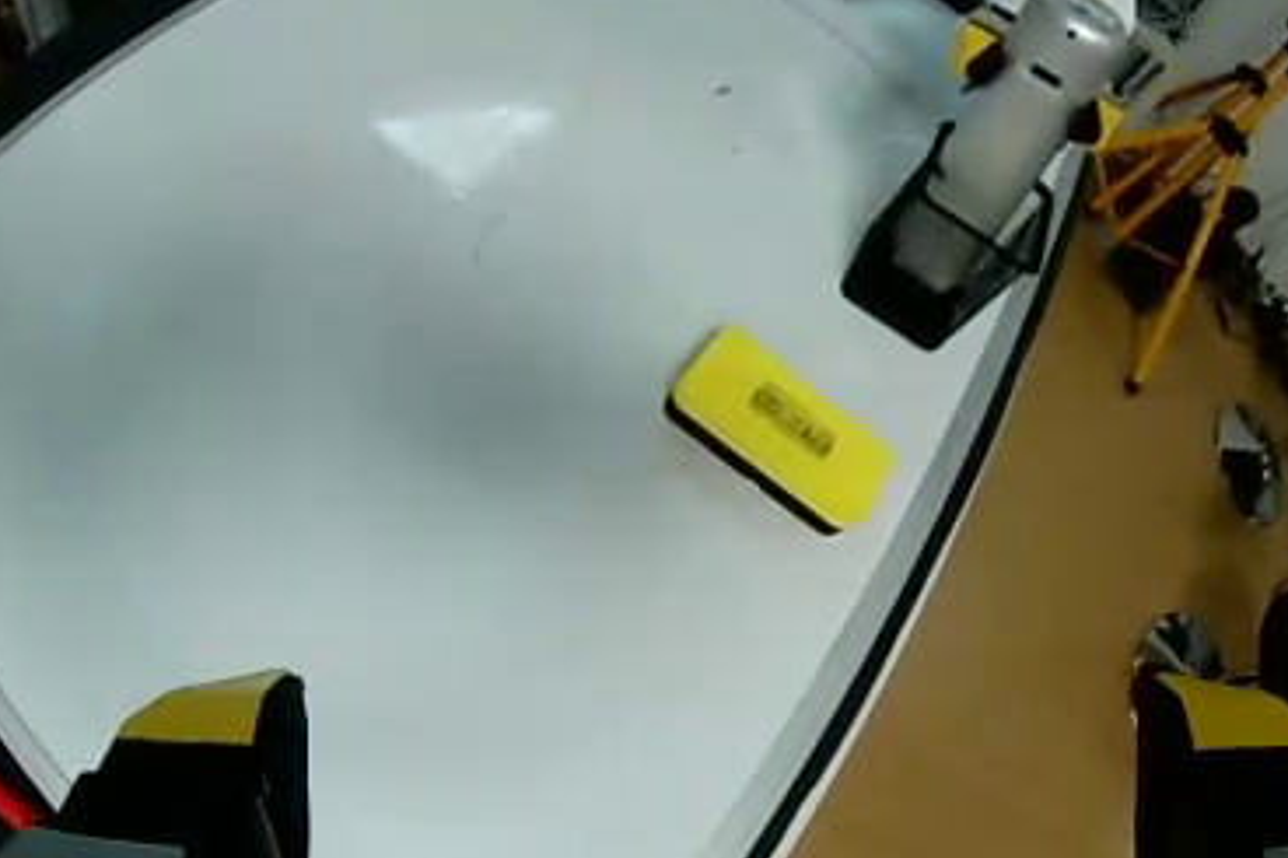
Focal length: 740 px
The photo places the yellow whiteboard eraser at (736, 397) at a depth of 349 mm.
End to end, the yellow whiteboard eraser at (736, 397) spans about 111 mm.
